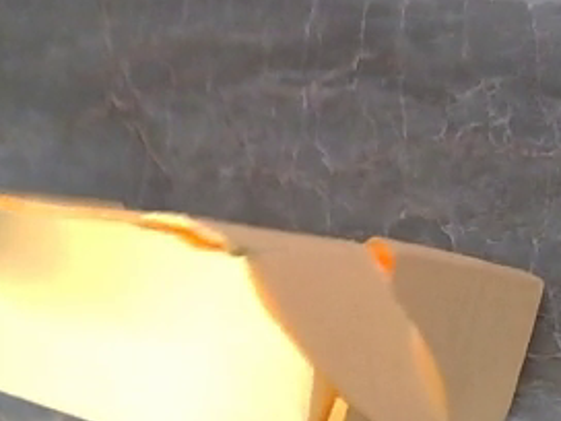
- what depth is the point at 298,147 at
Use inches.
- 10.9 in
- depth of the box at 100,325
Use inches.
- 6.1 in
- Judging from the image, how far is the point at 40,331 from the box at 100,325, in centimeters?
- 1.7 cm
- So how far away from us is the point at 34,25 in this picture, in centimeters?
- 36.0 cm
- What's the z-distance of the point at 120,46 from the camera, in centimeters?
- 33.1 cm
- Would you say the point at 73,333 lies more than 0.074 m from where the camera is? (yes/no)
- yes
